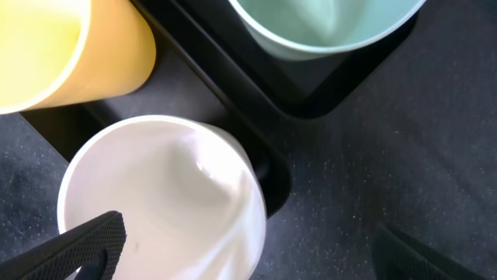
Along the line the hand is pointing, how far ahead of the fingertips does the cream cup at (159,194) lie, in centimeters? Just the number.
4.8

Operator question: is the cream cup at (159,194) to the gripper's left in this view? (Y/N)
Y

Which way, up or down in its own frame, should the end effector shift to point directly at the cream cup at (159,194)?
down

